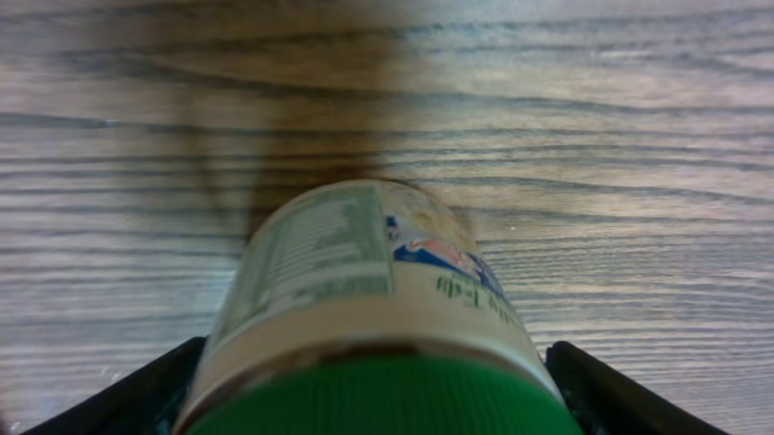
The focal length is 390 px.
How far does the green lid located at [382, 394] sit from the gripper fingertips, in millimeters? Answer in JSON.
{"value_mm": 44}

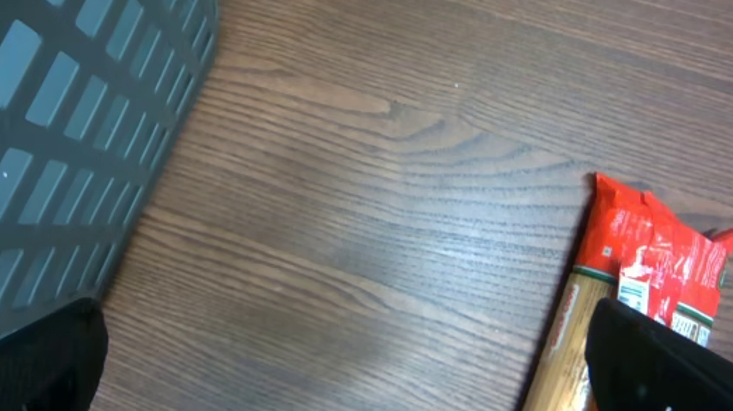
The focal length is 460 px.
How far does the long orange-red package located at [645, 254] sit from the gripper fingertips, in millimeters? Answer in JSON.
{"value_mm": 252}

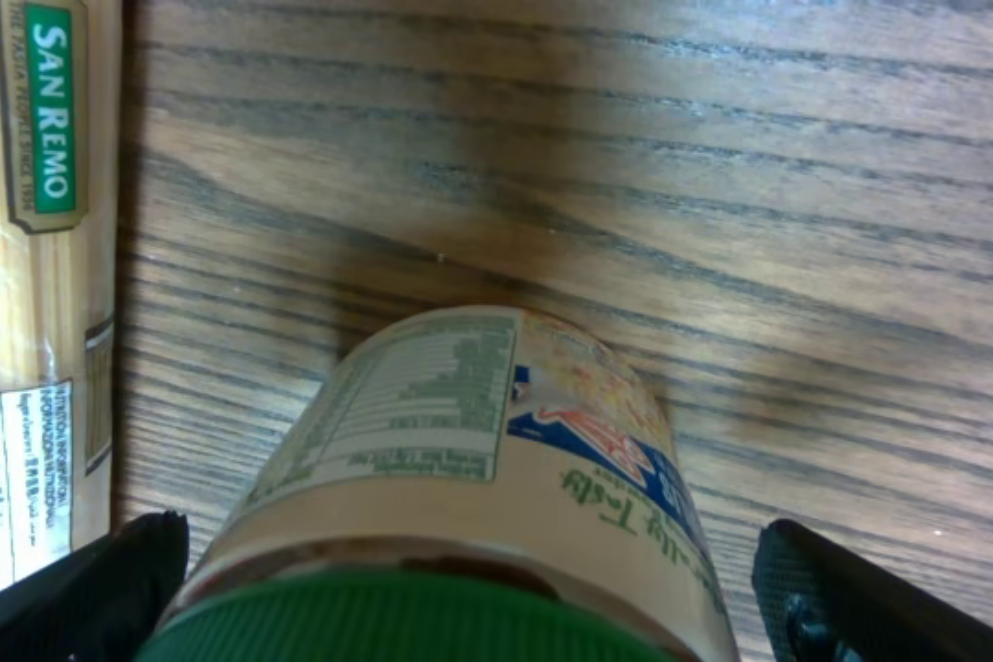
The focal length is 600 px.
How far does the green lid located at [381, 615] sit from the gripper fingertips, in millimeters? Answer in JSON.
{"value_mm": 45}

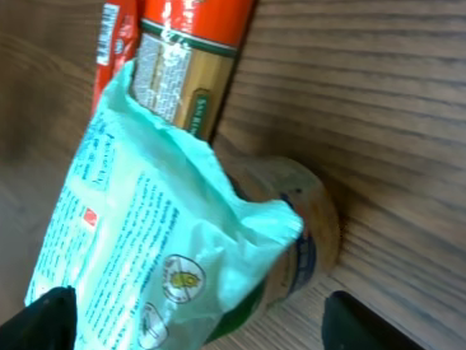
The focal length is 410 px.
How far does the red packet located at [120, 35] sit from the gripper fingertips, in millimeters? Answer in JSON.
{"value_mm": 166}

